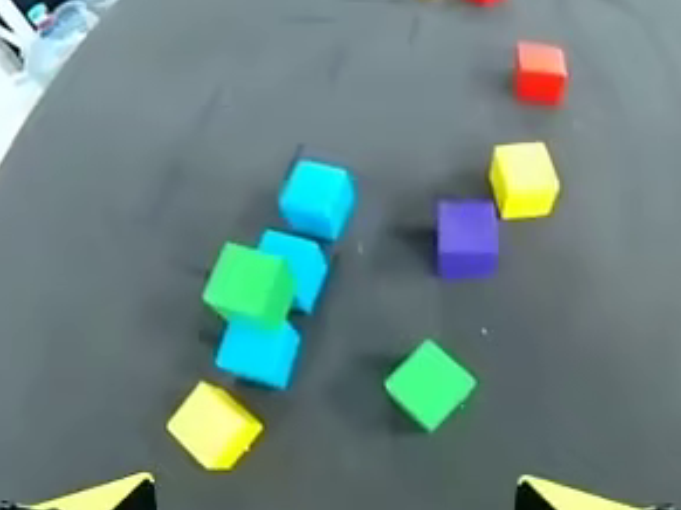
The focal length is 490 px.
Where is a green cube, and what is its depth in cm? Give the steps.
Location: (429, 384)
Endpoints: (404, 360), (452, 408)
Span in pixels = √((452 - 404)² + (408 - 360)²) = 68 px
Actual span ≈ 3.1 cm
Depth = focal length · actual span / span in pixels = 490 · 3.1 / 68 = 22.3 cm
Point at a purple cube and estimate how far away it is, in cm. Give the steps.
Location: (464, 221)
Endpoints: (468, 202), (468, 277)
Span in pixels = 277 - 202 = 75 px
Actual span ≈ 3.8 cm
Depth = focal length · actual span / span in pixels = 490 · 3.8 / 75 = 24.8 cm
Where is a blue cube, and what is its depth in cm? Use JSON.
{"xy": [319, 197], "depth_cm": 25.8}
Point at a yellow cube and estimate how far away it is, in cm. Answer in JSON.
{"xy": [214, 426], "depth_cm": 22.5}
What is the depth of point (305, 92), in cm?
32.9
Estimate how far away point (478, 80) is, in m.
0.308
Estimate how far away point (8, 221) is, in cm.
34.3
